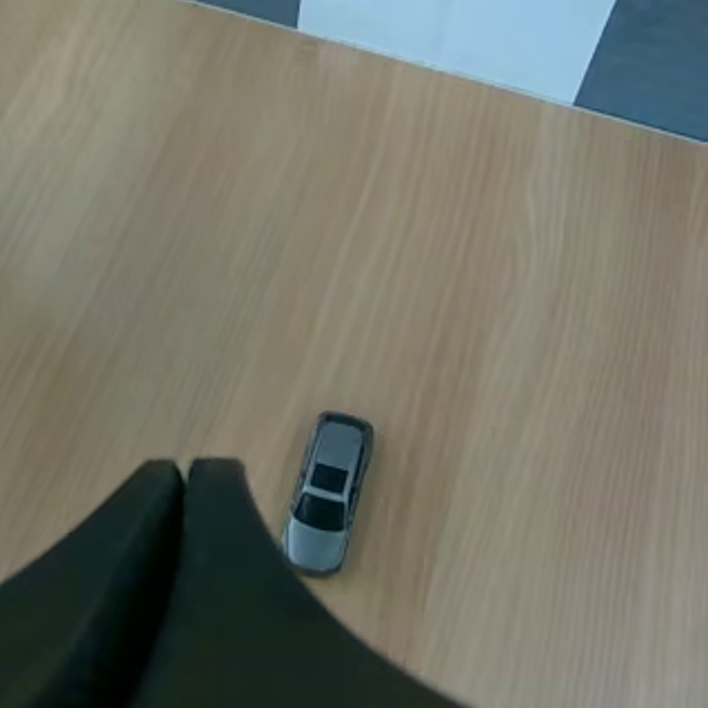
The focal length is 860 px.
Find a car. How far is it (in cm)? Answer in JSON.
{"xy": [338, 449], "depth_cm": 35.6}
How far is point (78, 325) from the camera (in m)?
0.398
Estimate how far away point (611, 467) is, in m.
0.377
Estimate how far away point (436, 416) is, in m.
0.385
